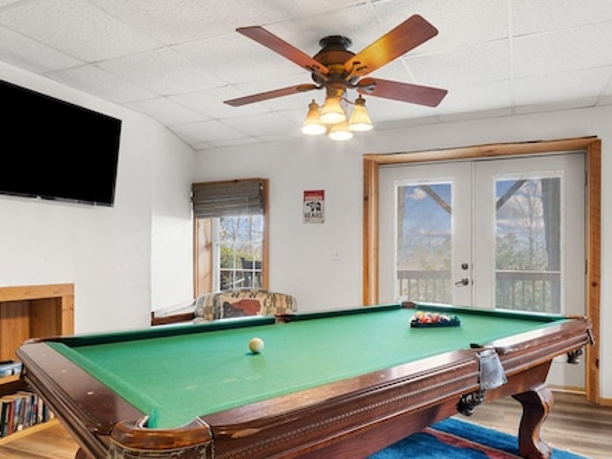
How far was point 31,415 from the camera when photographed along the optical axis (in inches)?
121

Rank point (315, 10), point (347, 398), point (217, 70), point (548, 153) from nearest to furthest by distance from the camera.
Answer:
1. point (347, 398)
2. point (315, 10)
3. point (217, 70)
4. point (548, 153)

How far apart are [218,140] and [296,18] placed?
2683 millimetres

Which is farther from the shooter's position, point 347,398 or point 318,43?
point 318,43

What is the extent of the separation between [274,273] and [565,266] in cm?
276

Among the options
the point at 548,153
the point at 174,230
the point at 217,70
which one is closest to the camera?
the point at 217,70

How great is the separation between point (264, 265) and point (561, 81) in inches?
124

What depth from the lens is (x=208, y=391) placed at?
1.18 meters

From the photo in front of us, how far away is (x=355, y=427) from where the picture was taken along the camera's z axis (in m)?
1.09

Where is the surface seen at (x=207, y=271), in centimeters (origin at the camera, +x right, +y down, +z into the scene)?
(-109, 48, 518)

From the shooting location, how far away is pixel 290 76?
3.15 m

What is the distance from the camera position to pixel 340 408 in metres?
1.05

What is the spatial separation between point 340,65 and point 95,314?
2658 millimetres

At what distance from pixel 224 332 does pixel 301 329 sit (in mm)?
359

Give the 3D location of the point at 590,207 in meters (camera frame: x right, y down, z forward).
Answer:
(2.29, -0.18, 3.47)

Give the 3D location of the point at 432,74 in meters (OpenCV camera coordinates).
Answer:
(0.85, -1.03, 3.02)

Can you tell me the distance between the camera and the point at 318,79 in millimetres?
2333

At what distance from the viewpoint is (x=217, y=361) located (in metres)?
1.54

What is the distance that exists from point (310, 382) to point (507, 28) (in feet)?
7.11

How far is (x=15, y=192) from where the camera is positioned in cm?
303

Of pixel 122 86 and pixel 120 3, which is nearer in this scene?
pixel 120 3

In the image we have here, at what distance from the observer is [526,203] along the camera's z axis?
3.89 m

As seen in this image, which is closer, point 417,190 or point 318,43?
point 318,43
